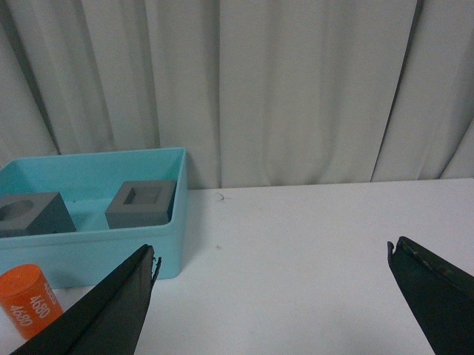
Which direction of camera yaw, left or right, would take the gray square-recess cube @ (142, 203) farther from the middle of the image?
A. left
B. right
B
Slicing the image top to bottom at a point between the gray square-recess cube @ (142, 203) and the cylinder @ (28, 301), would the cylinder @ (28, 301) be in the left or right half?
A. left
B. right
A
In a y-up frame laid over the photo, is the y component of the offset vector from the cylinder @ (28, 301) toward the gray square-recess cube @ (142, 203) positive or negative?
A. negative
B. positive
B
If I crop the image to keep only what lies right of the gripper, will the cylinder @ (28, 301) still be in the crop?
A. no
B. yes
A
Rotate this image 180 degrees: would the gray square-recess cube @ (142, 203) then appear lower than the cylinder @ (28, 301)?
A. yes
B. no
A
